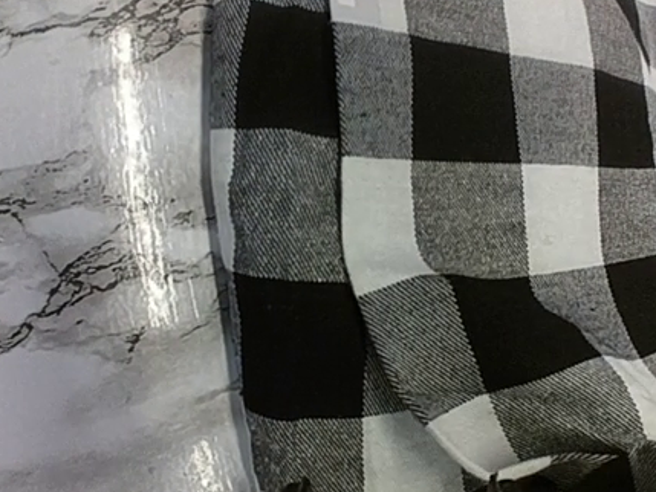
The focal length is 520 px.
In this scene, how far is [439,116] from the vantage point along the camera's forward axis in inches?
5.54

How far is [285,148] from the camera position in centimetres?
12.3

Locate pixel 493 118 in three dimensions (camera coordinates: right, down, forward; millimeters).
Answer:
(50, -39, 148)

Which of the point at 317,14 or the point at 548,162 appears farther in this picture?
the point at 548,162

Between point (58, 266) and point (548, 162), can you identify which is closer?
point (58, 266)

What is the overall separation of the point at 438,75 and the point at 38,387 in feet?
0.464

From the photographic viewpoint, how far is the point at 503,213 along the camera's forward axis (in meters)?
0.150

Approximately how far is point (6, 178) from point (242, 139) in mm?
65

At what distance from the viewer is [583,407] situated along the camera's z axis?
119 millimetres

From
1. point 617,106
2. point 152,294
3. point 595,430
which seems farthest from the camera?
point 617,106

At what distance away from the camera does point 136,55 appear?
0.433ft

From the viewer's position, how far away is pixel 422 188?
139 millimetres

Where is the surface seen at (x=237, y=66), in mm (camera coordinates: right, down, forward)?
(-23, -45, 124)

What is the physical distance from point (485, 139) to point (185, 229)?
0.091 m

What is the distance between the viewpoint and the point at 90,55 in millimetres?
126

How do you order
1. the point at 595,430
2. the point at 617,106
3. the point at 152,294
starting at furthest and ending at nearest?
the point at 617,106
the point at 152,294
the point at 595,430

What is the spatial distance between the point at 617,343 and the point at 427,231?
0.080m

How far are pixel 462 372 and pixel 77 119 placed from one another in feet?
0.401

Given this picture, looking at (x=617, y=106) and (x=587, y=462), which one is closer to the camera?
(x=587, y=462)

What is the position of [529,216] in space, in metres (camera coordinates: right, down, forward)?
(0.063, -0.009, 0.153)

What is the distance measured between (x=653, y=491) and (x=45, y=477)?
170 millimetres

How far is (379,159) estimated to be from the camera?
13.3 cm

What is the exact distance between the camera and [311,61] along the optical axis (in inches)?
4.93
